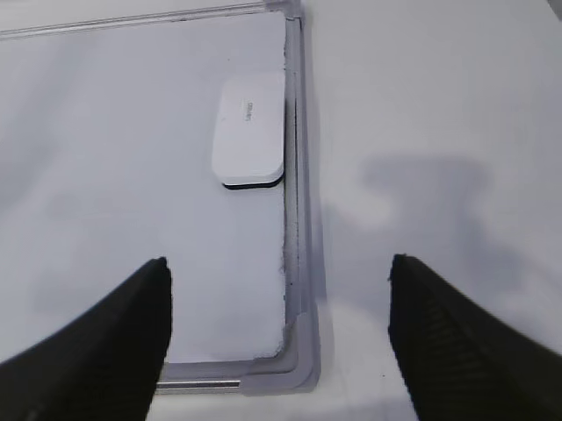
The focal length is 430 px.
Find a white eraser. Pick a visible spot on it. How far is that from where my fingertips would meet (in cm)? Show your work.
Where the fingertips would meet: at (278, 284), depth ≈ 12.1 cm
White eraser: at (248, 144), depth ≈ 36.0 cm
Forward = object depth − fingertip depth = 36.0 − 12.1 = 23.9 cm
Right of the fingertips ≈ -2.7 cm
Down from the fingertips ≈ -6.7 cm
Distance = √(forward² + right² + down²) = √(23.9² + (-2.7)² + (-6.7)²) = 25.0 cm
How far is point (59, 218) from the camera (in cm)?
37.1
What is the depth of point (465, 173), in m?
0.36
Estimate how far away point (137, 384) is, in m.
0.10
